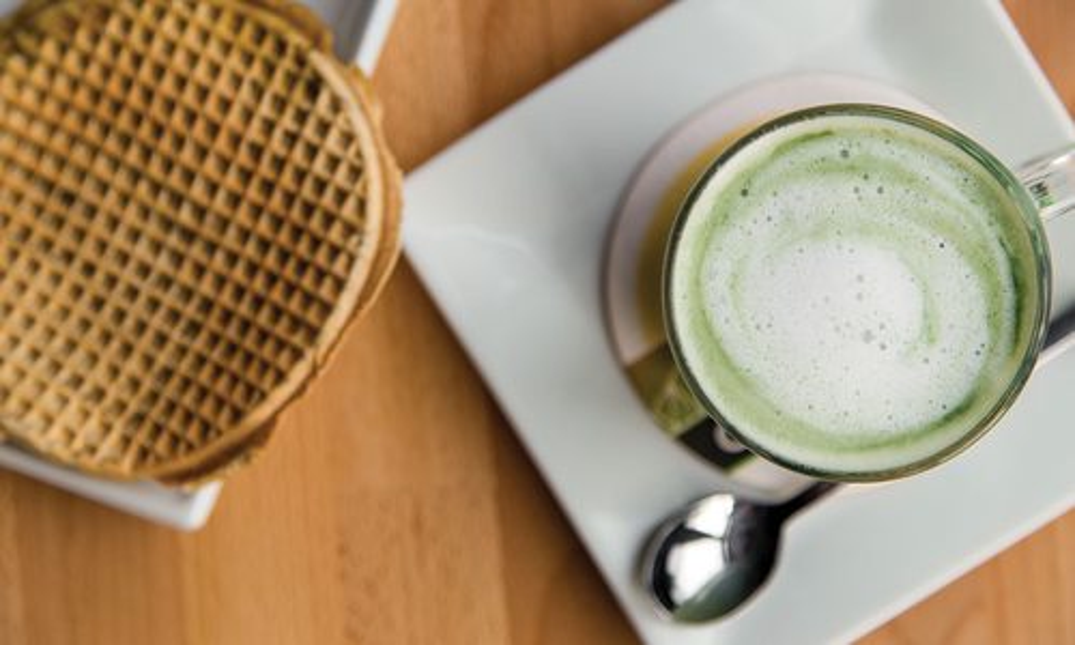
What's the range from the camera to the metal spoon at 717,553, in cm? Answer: Depth: 48.1 centimeters.
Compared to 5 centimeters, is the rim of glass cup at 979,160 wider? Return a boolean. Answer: True
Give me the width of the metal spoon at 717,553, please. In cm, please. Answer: It measures about 2.6 centimeters.
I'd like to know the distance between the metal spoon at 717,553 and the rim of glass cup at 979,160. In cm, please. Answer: About 11.7 centimeters.
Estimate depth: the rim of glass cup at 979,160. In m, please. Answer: Approximately 0.432 meters.
